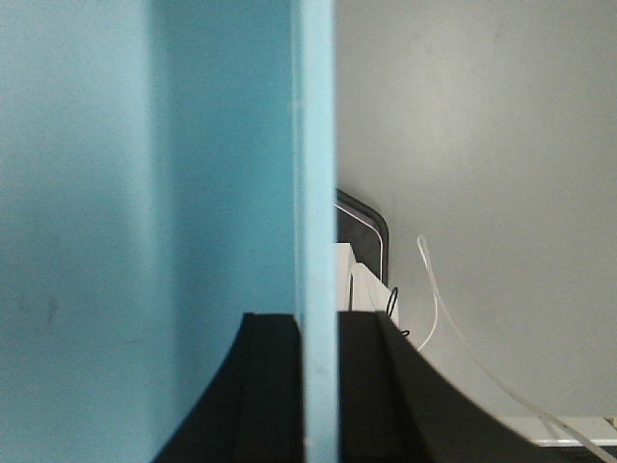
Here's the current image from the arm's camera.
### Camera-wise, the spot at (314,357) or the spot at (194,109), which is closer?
the spot at (314,357)

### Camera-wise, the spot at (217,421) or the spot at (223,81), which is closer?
the spot at (217,421)

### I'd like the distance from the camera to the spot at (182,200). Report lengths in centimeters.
20.5 centimeters

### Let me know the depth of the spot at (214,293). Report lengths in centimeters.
21.3 centimeters

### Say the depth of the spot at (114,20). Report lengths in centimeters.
19.7 centimeters

